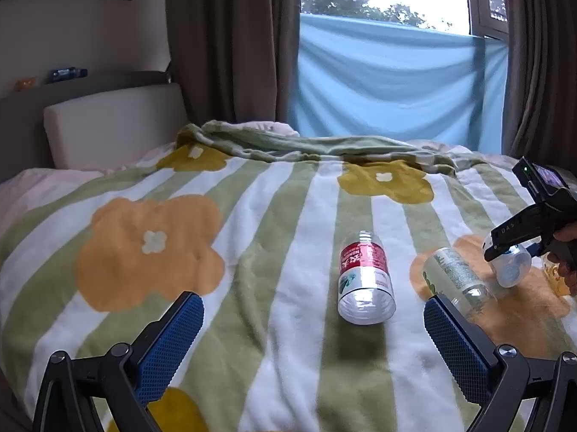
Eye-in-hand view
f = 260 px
left or right: which way does the red-and-white bottle go to reach the pillow at <105, 129>?
left

Is the width of the red-and-white bottle over 3 in? Return a boolean.
false

To be placed on the red-and-white bottle, does the pillow at <105, 129> have to go down or up in the frame?
down

The pillow at <105, 129> stays put while the red-and-white bottle is moved to it. Is that move closer to the camera or farther from the camera?
farther

